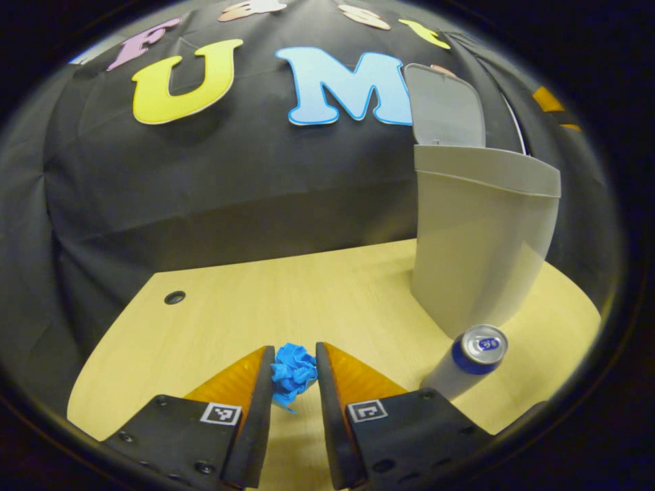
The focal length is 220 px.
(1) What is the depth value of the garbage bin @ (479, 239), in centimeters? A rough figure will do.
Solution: 22cm
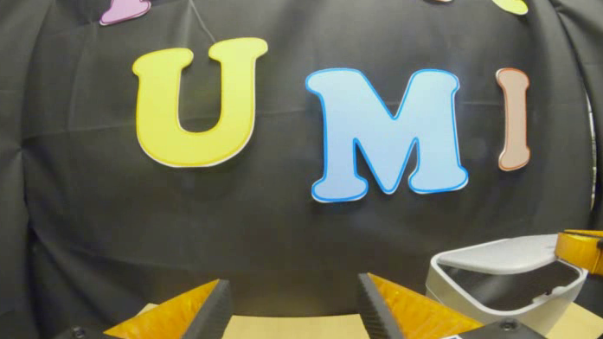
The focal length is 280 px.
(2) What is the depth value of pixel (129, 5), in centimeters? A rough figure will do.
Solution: 55cm
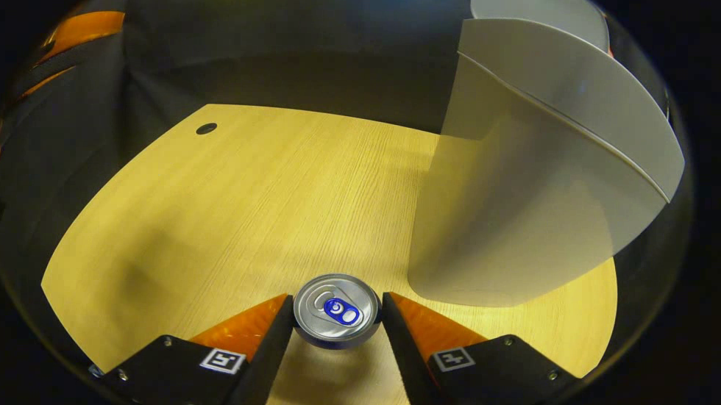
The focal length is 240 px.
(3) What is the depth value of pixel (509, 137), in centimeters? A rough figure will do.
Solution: 9cm
